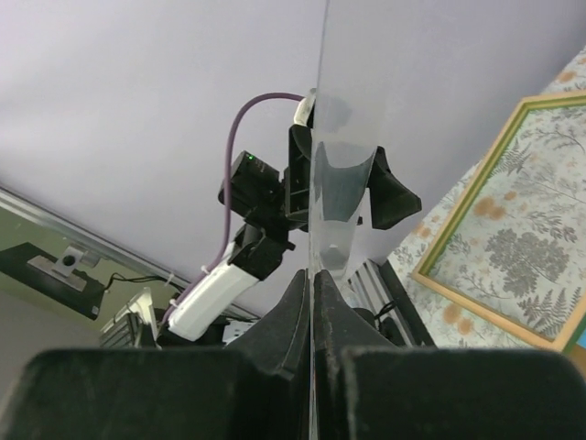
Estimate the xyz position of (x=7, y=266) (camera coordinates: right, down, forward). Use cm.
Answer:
(-61.9, 10.1, 88.9)

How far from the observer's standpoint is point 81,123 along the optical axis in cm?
78.0

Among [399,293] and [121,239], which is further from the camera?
[121,239]

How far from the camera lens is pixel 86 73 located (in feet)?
2.442

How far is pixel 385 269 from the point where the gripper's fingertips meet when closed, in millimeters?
784

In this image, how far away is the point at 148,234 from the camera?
896 mm

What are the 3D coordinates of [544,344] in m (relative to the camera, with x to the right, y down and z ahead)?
(0.331, 0.163, 0.497)

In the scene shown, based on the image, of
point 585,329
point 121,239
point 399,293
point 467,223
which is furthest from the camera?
point 121,239

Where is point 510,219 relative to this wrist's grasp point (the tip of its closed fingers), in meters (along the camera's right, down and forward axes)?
(0.373, -0.021, 0.521)

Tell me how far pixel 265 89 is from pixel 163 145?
0.235m

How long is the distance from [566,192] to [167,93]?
723 mm

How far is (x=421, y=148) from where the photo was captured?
86.2cm

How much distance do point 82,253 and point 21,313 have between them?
2.079m

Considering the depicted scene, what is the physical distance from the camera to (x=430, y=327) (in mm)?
693

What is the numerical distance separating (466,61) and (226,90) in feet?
1.598

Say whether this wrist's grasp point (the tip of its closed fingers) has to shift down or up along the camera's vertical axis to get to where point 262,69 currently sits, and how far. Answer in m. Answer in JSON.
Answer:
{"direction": "up", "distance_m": 0.307}

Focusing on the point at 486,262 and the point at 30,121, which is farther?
the point at 30,121

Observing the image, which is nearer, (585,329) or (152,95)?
(585,329)

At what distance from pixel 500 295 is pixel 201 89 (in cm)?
64.6

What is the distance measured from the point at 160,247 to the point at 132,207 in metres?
0.109

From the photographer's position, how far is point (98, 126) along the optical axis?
0.785 meters

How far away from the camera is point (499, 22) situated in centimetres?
75.9

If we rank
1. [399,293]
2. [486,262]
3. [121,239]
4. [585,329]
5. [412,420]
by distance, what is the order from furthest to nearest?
[121,239] > [399,293] > [486,262] > [585,329] > [412,420]

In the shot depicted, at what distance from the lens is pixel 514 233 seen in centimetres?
64.9

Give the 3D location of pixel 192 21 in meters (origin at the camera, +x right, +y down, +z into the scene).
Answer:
(-0.178, -0.354, 0.719)

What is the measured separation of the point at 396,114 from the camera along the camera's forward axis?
32.36 inches

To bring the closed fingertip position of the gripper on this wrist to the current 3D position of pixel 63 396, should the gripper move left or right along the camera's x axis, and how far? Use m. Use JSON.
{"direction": "left", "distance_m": 0.026}
